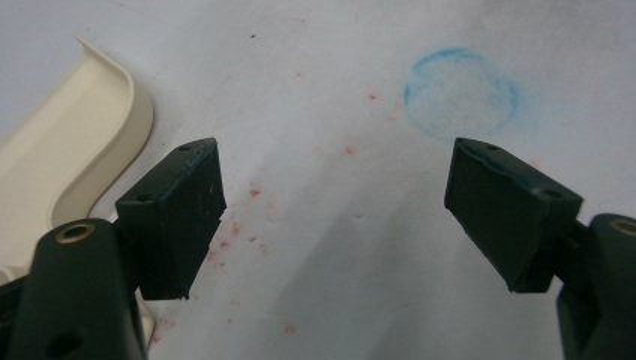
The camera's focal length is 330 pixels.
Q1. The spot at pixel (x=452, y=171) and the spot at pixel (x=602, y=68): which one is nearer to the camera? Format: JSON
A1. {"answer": "spot at pixel (x=452, y=171)"}

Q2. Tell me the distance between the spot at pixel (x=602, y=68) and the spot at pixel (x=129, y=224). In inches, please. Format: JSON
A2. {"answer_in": 6.9}

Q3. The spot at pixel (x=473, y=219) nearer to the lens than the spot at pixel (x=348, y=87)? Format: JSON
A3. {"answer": true}

